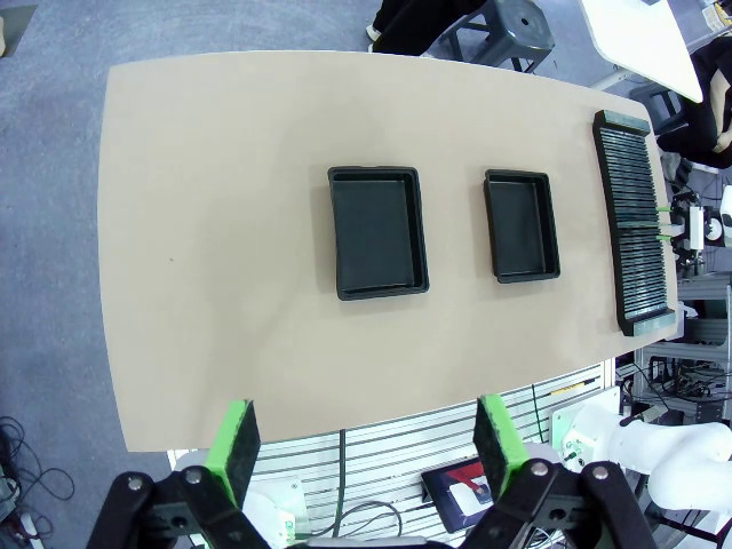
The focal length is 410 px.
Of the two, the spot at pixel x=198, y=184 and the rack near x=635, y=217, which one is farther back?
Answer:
the rack near x=635, y=217
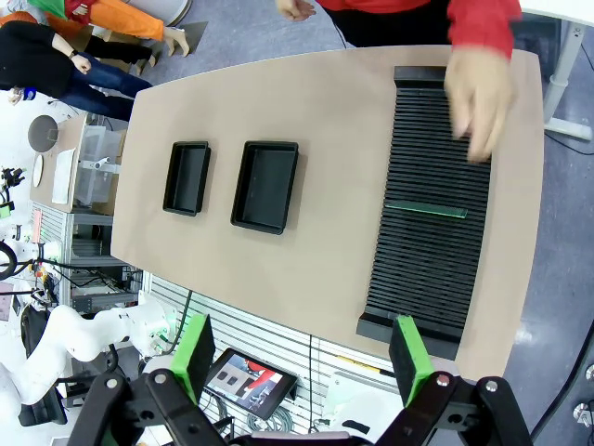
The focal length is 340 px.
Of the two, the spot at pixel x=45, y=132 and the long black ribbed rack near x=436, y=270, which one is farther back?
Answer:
the spot at pixel x=45, y=132
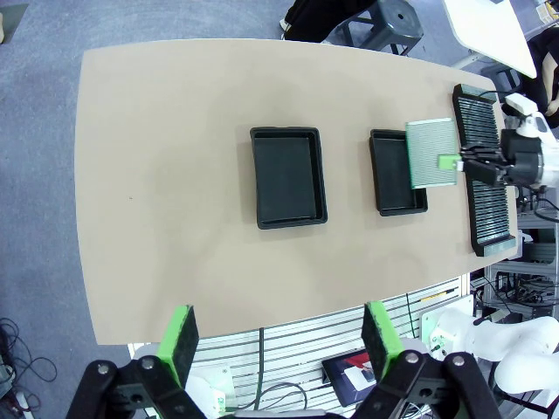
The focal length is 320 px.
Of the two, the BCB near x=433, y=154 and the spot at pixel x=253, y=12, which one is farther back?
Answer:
the spot at pixel x=253, y=12
